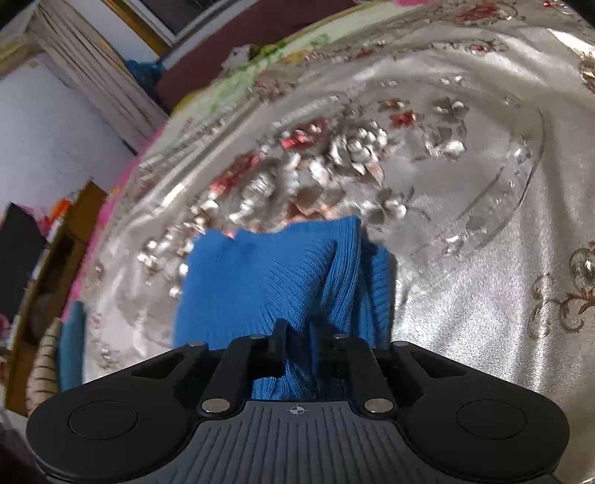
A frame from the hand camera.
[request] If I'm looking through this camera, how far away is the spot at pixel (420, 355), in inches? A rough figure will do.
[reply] I'd say 3 inches.
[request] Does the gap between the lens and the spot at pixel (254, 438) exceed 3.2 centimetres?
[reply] yep
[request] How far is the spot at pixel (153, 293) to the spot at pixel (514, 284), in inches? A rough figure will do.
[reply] 17 inches
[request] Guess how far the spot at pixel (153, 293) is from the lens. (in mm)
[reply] 383 millimetres from the camera.
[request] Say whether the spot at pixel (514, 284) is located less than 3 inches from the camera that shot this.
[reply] nope
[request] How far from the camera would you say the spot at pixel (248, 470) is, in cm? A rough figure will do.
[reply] 4 centimetres, roughly.
